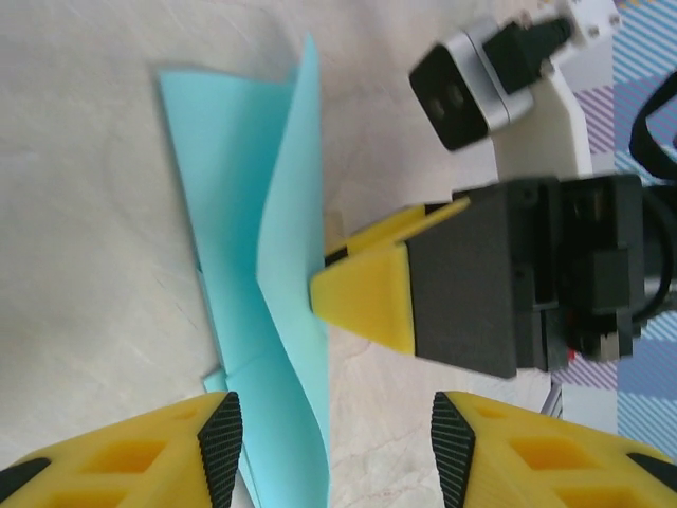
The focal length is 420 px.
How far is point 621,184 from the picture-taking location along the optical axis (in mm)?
123

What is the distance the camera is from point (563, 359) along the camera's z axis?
14.3 centimetres

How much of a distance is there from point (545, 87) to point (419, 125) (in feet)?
0.390

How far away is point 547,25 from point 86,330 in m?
0.174

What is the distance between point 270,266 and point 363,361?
10.3 centimetres

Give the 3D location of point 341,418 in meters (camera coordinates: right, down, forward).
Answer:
(0.004, 0.079, 0.201)

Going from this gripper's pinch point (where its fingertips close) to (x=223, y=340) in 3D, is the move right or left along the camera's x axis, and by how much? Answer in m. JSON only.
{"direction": "left", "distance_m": 0.039}

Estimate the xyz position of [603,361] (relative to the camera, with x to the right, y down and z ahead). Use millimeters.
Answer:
(87, 34, 132)

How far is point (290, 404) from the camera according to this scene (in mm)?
158

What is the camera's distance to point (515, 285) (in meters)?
0.136

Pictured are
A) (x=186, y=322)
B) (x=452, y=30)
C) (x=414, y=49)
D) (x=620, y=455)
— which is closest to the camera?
(x=620, y=455)

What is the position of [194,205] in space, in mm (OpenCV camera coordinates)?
(-45, -16, 135)

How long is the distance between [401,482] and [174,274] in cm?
19.8

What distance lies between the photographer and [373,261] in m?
0.130

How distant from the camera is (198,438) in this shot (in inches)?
2.67

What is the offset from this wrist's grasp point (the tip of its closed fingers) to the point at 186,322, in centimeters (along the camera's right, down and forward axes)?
(-4.8, -1.3, 4.2)

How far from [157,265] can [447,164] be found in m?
0.233

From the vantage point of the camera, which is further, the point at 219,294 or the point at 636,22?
the point at 636,22

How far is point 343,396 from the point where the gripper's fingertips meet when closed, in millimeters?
114

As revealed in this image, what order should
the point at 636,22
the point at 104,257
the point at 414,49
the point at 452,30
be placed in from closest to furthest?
the point at 104,257 < the point at 414,49 < the point at 452,30 < the point at 636,22

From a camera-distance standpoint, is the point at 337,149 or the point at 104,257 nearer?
the point at 104,257

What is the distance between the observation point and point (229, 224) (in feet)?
0.474

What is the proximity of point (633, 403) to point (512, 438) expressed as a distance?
70.3 cm

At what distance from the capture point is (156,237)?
0.126m

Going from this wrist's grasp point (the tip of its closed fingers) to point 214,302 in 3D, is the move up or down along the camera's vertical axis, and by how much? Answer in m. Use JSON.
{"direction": "up", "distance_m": 0.019}

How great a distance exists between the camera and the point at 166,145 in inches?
5.06

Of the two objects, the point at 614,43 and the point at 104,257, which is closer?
the point at 104,257
